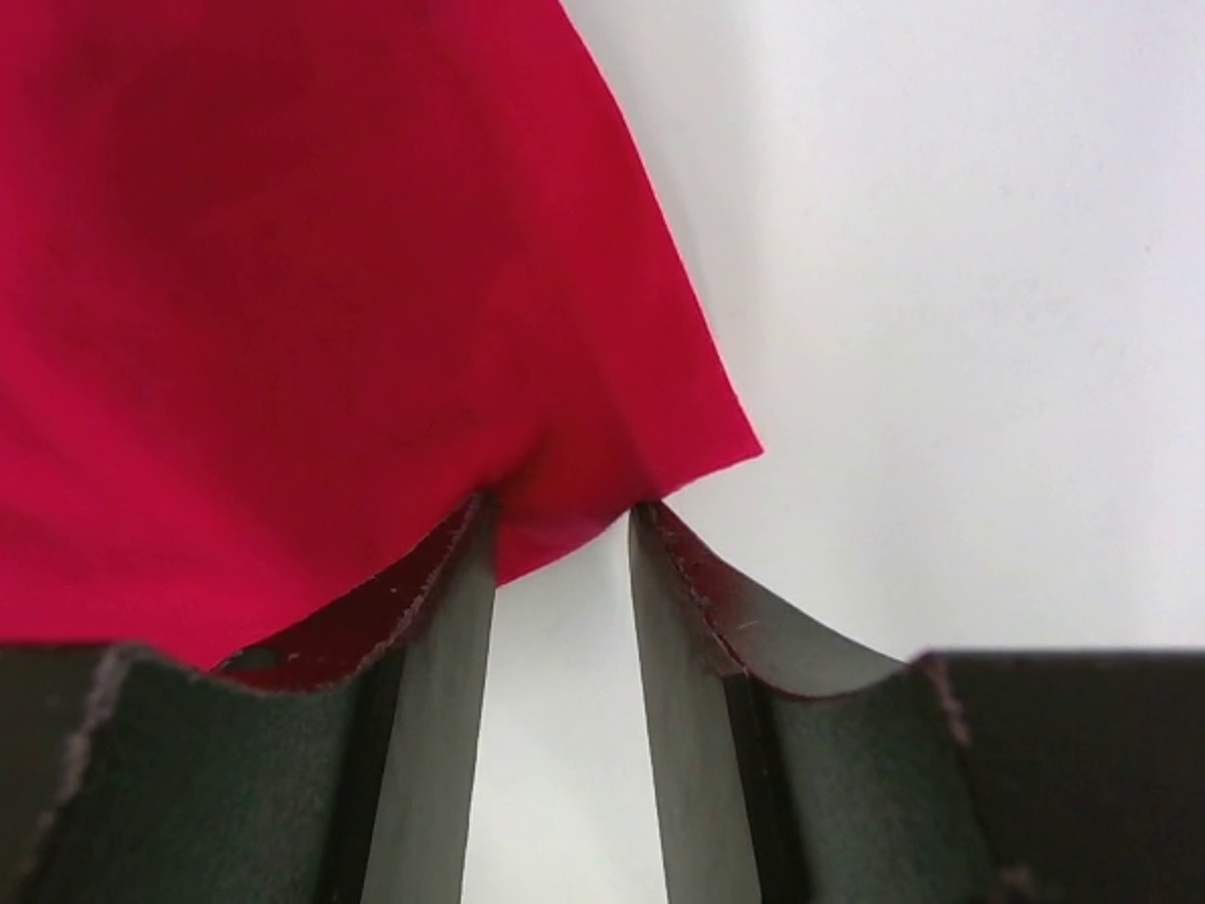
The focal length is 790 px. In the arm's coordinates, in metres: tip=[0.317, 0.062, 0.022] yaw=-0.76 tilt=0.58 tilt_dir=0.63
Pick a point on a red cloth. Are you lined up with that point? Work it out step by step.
Red cloth: at (296, 257)
Spot straight below the gripper: (559, 506)
Error right in the picture ≈ -0.043 m
Error up in the picture ≈ 0.048 m
Picture right, in the arm's axes = (cos(yaw), sin(yaw)) = (cos(-0.76), sin(-0.76)) = (0.725, -0.689)
Picture up, in the arm's axes = (-sin(yaw), cos(yaw)) = (0.689, 0.725)
Move = error right × picture right + error up × picture up = -0.043 × (0.725, -0.689) + 0.048 × (0.689, 0.725) = (0.002, 0.064) m
Goal = tip + move = (0.317, 0.062) + (0.002, 0.064) = (0.319, 0.126) m
Distance to move = √(0.002² + 0.064²) = 0.064 m
Lined up (within 0.02 m)? 0.064 ≥ 0.02, so no
